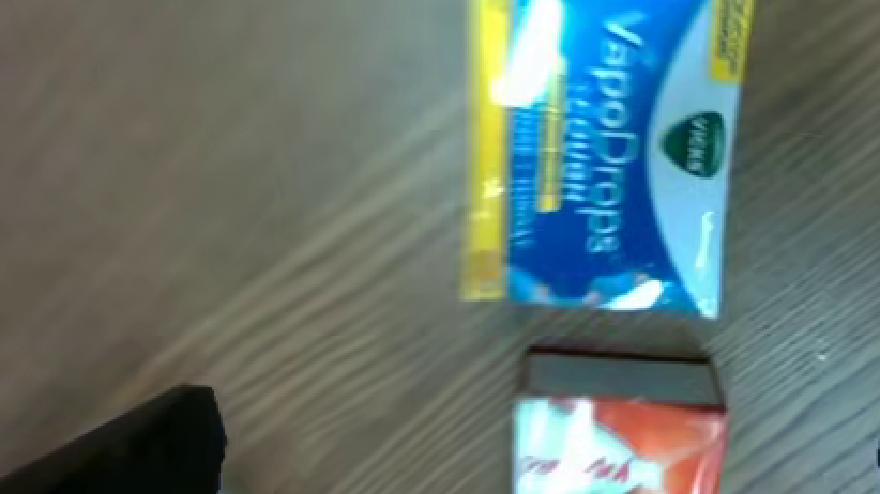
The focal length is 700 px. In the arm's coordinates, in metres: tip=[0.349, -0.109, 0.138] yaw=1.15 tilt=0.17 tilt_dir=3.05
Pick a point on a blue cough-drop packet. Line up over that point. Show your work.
Blue cough-drop packet: at (613, 20)
Spot straight below the gripper: (565, 187)
Gap right in the picture ≈ 0.012 m
Gap up in the picture ≈ 0.048 m
Picture right, in the arm's axes = (cos(yaw), sin(yaw)) = (cos(1.15), sin(1.15)) = (0.408, 0.913)
Picture up, in the arm's axes = (-sin(yaw), cos(yaw)) = (-0.913, 0.408)
Move = gap right × picture right + gap up × picture up = 0.012 × (0.408, 0.913) + 0.048 × (-0.913, 0.408) = (-0.039, 0.031) m
Target = tip + move = (0.349, -0.109) + (-0.039, 0.031) = (0.310, -0.078) m
Length of the move = √((-0.039)² + 0.031²) = 0.050 m
Lined up to begin with (within 0.02 m)? 0.050 ≥ 0.02, so no
